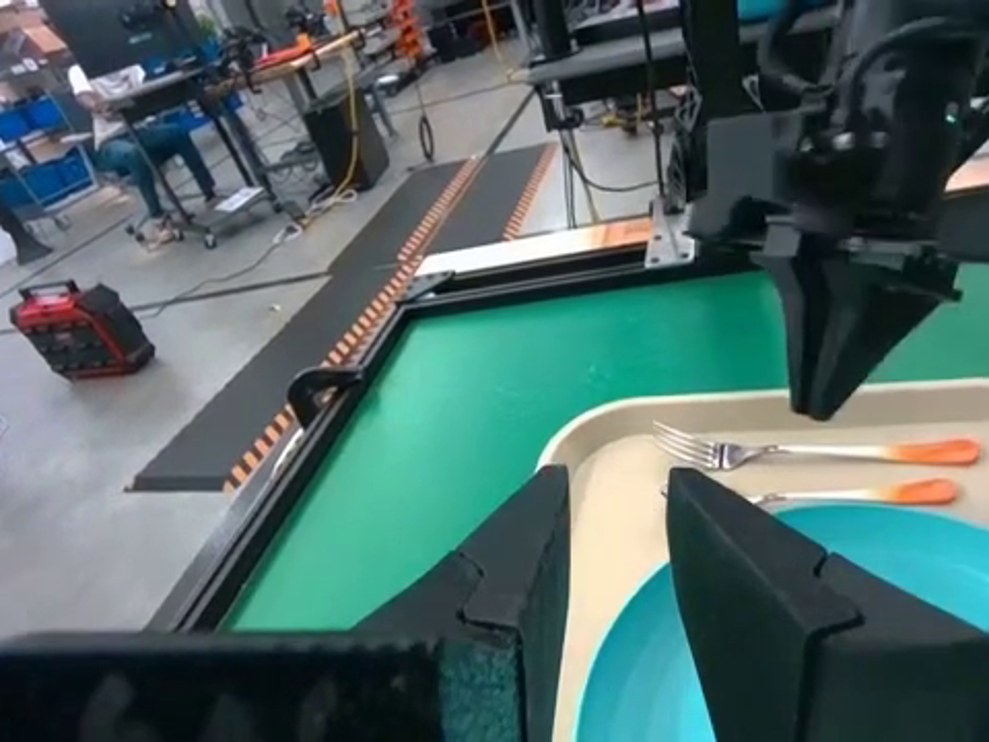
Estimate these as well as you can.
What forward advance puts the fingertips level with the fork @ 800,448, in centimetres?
About 35.0 cm.
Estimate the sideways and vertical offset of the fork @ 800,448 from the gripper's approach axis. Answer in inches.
Move 6.5 in right and 6.4 in down.
